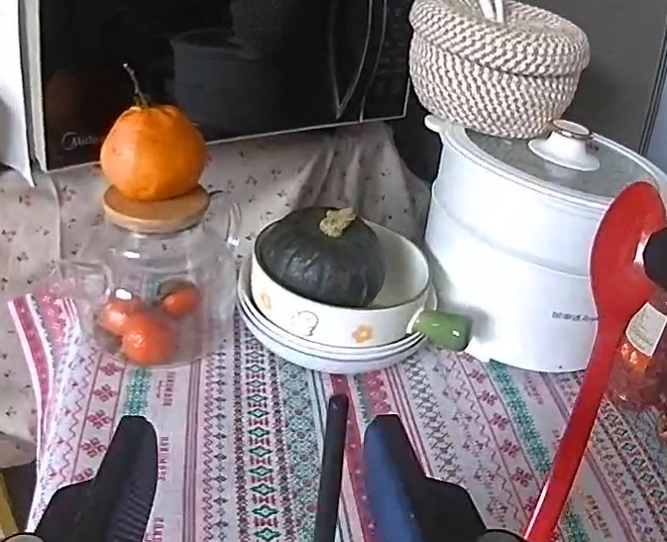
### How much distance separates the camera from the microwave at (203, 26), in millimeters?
around 538 millimeters

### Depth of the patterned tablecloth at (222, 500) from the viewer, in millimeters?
around 380 millimeters

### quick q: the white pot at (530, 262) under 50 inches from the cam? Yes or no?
yes

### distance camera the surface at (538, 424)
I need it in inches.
around 19.3 inches

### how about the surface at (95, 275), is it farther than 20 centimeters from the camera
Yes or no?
yes

